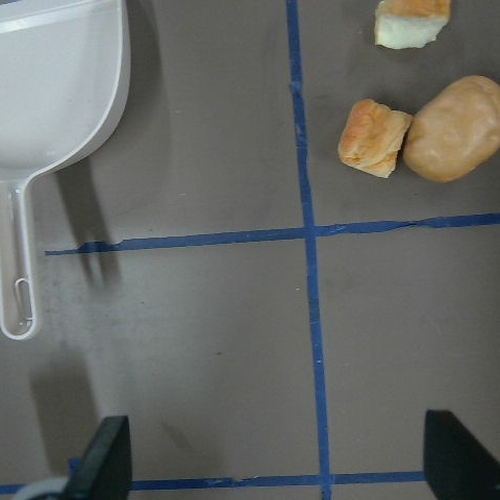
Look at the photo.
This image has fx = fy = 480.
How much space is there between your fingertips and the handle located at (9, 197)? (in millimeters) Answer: about 322 mm
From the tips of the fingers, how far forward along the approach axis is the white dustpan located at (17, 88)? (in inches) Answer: about 12.0 in
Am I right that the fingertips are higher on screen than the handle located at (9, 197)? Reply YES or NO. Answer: NO
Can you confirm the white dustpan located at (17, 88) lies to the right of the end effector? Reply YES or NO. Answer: NO
